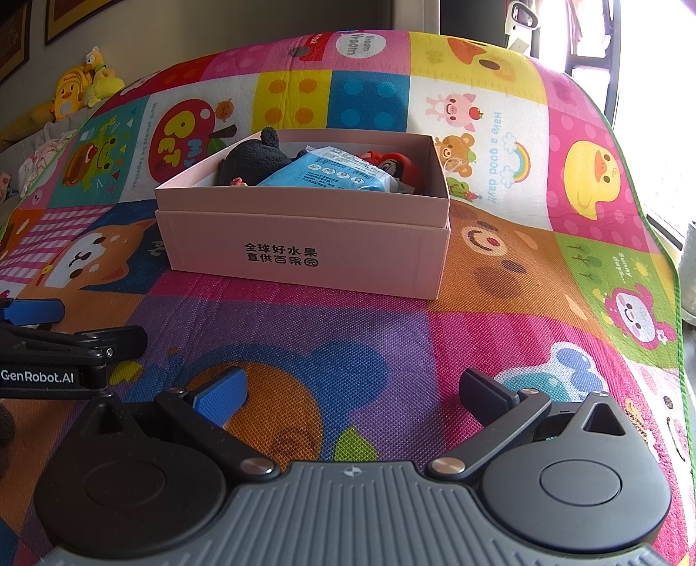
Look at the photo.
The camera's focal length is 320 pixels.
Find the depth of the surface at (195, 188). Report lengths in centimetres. It's roughly 18.2 cm from the lens.
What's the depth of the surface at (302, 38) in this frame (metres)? The surface at (302, 38) sits about 0.375 m away.
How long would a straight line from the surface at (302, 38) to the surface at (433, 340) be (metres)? I get 0.472 m.
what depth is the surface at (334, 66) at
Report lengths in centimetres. That's 35.0 cm.
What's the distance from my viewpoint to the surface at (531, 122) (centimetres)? Close to 34.3 cm.
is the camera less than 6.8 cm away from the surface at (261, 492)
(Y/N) Y.
